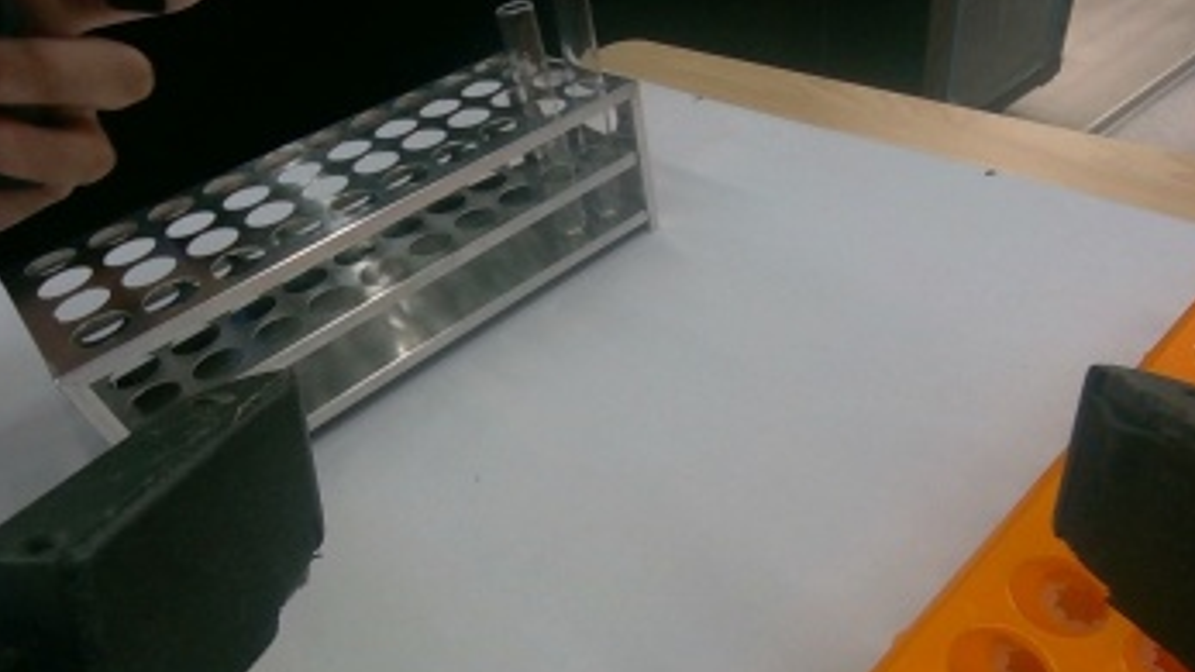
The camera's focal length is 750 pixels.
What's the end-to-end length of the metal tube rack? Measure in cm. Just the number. 24.2
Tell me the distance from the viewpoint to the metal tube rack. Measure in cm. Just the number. 27.4
